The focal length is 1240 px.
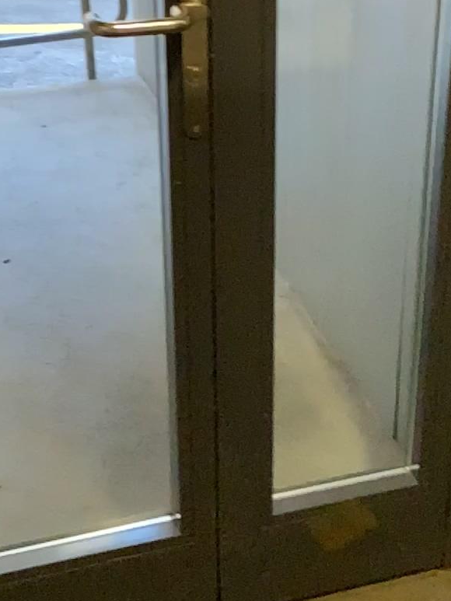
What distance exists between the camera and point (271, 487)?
6.75 feet

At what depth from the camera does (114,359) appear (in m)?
2.75

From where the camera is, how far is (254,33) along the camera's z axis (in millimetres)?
1596

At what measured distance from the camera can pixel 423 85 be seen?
2.00 meters

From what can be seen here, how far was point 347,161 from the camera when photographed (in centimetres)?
239

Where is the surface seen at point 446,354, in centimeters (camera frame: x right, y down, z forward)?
(35, 8, 196)

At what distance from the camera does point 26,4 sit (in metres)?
3.80

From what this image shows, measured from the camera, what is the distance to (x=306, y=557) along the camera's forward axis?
6.87ft

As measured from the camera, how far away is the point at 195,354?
183 cm

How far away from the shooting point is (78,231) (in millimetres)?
3283
